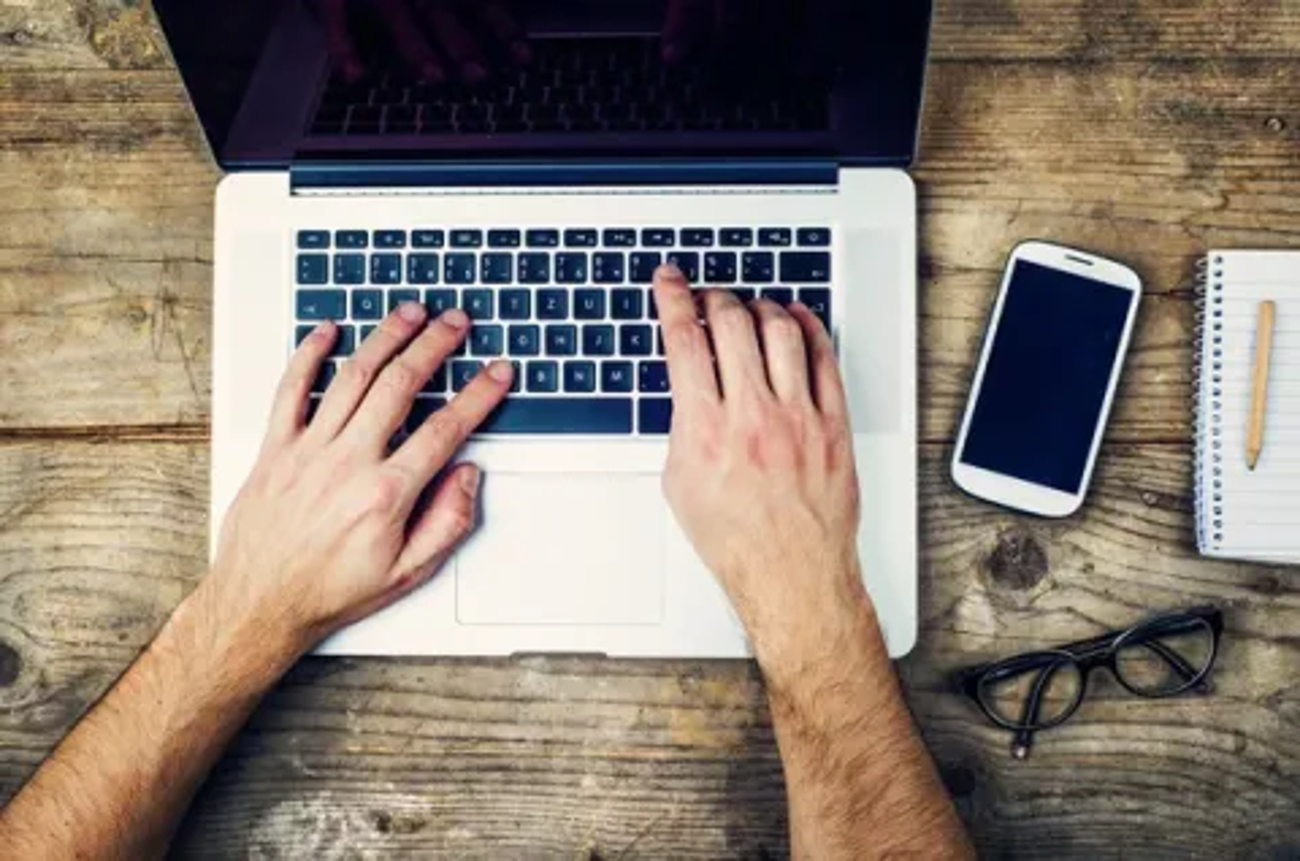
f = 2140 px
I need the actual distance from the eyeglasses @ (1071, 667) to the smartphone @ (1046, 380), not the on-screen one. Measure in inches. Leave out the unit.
5.8
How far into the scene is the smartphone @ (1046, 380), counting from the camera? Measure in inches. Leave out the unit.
43.0
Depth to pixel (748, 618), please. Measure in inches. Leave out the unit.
42.2
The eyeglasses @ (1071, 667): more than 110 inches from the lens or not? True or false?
False.
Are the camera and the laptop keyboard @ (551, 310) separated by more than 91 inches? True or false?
False.
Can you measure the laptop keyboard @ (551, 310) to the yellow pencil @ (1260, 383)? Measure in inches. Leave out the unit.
14.2
